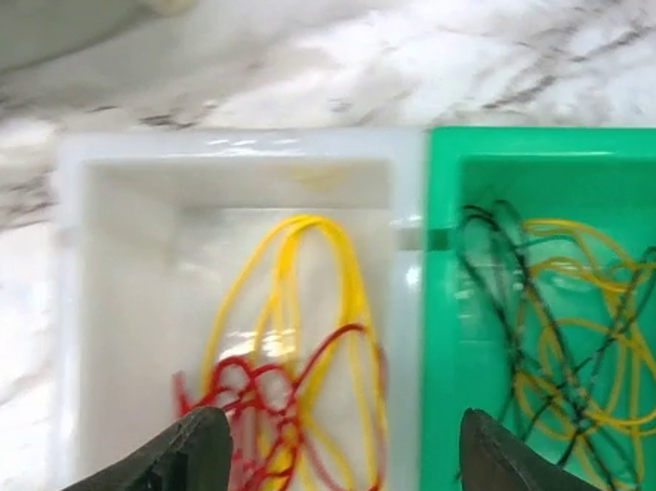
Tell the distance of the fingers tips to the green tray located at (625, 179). 12.8 cm
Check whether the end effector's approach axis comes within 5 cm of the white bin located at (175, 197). no
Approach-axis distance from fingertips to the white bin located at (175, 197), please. 12.4 cm
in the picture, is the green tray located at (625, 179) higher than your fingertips yes
